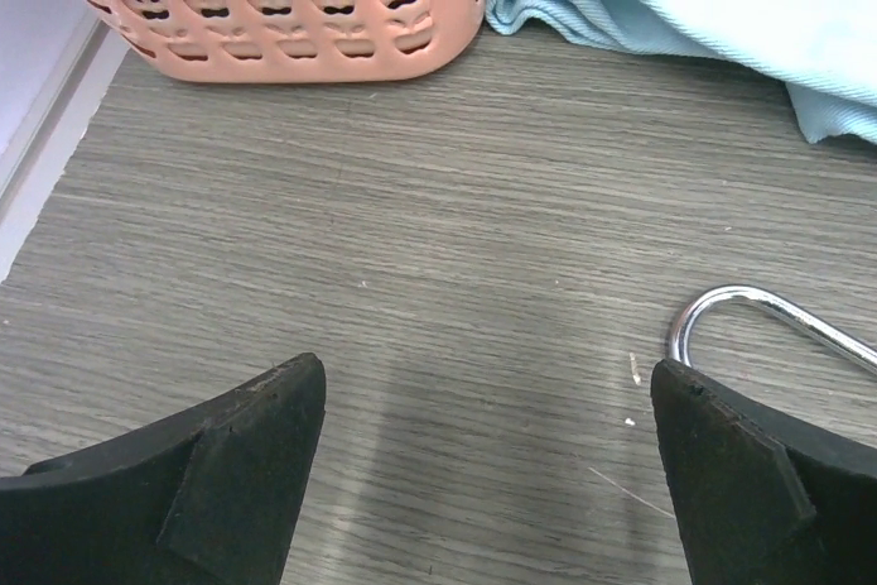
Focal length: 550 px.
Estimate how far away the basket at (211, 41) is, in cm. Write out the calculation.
Physical size: about 13.4 cm
Edge pixels: (128, 41), (471, 41)
Apparent size = 471 - 128 = 343 px
Depth = focal length * physical size / apparent size = 550 * 13.4 / 343 = 21.5 cm
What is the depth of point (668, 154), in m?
0.214
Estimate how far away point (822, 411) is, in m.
0.175
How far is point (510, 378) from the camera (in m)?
0.187
